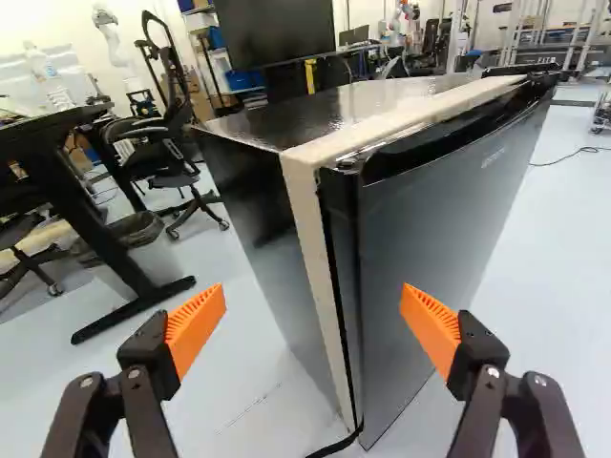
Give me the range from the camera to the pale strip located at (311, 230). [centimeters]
It's roughly 22.2 cm from the lens.
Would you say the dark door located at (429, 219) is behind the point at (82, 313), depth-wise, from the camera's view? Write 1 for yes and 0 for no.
0
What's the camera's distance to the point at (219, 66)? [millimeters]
Depth: 3678 mm.
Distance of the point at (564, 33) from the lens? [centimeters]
420.3 cm or so.
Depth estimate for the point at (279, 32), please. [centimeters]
Looks like 299.5 cm.
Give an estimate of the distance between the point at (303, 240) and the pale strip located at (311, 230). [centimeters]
approx 3.3 cm
